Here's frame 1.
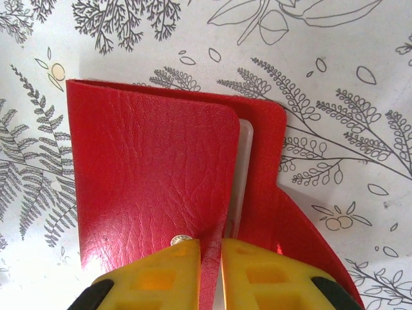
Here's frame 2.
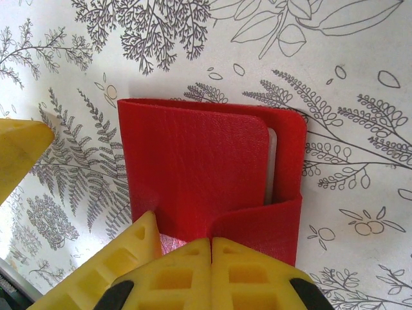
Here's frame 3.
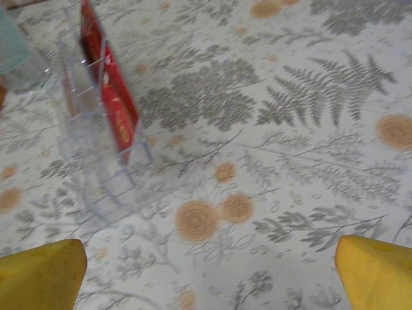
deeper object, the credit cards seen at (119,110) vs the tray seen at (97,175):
The tray
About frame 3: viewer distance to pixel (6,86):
0.346 m
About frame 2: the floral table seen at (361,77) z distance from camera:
0.077 m
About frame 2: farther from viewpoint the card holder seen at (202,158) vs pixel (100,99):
Pixel (100,99)
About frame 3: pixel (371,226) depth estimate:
0.212 m
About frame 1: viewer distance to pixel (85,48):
0.102 m
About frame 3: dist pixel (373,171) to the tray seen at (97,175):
0.281 m
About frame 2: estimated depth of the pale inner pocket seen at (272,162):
0.091 m
